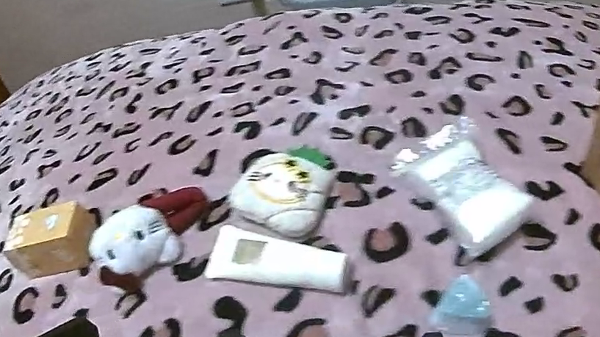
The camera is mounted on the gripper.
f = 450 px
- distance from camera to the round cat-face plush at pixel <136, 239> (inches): 13
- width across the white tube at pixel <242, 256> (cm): 3
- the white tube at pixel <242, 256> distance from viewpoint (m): 0.33
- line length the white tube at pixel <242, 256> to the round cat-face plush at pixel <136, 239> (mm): 89
